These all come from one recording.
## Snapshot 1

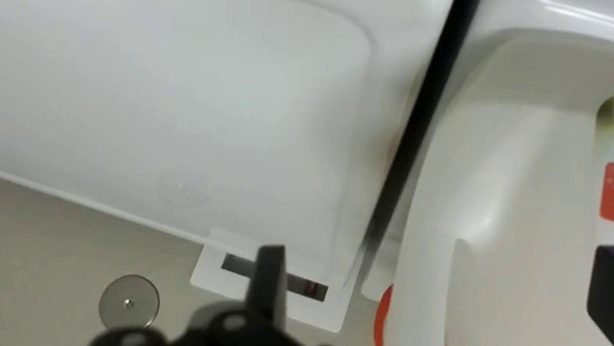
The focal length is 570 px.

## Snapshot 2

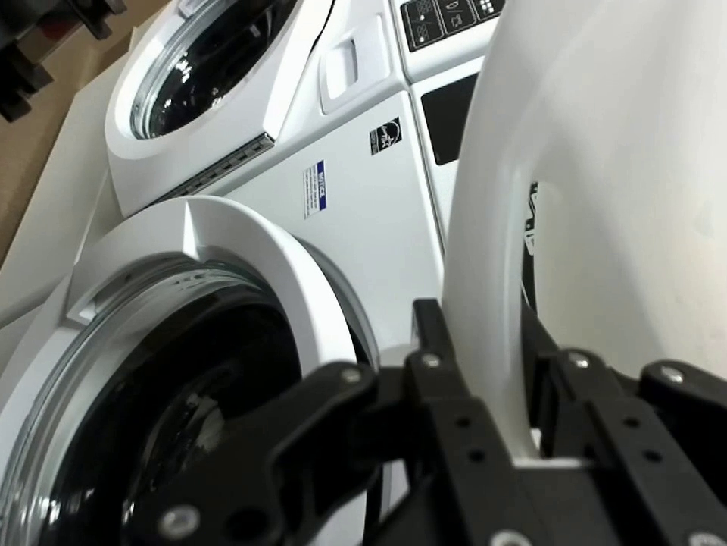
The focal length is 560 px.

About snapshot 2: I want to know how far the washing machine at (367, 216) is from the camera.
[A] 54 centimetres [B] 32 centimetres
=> [A] 54 centimetres
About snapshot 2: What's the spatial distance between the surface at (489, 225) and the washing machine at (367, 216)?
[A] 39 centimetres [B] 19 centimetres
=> [A] 39 centimetres
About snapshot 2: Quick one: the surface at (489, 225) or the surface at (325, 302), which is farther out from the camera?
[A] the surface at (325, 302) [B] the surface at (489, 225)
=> [A] the surface at (325, 302)
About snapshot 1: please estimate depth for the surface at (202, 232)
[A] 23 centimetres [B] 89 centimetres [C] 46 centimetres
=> [B] 89 centimetres
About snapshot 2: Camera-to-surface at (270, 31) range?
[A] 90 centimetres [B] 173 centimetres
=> [A] 90 centimetres
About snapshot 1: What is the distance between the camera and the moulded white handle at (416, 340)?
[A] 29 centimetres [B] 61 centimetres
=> [A] 29 centimetres
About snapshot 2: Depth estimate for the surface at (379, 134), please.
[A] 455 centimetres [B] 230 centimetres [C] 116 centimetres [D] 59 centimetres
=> [D] 59 centimetres
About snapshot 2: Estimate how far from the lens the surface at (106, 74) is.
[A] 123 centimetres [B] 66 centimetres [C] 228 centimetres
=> [A] 123 centimetres
